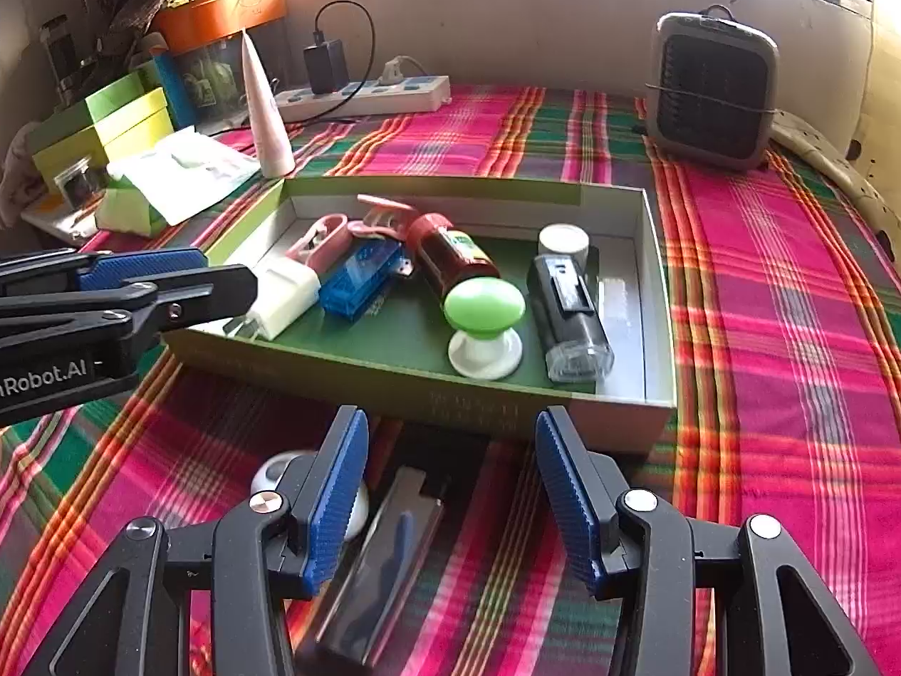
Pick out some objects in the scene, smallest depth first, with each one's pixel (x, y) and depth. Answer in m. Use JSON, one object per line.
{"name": "white round object", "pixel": [268, 476], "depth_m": 0.143}
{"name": "green and white knob", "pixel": [483, 312], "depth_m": 0.175}
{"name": "white round object", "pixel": [495, 358], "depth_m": 0.189}
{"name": "green cardboard box", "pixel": [392, 360], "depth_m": 0.201}
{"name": "red bottle", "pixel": [449, 256], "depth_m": 0.206}
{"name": "blue plastic clip", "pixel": [348, 290], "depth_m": 0.219}
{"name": "white round object", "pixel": [562, 238], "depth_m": 0.225}
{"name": "gray portable heater", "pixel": [711, 100], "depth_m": 0.288}
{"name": "white power strip", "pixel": [415, 93], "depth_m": 0.449}
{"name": "black power adapter", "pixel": [325, 60], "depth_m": 0.465}
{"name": "green cardboard box", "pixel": [134, 128], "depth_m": 0.487}

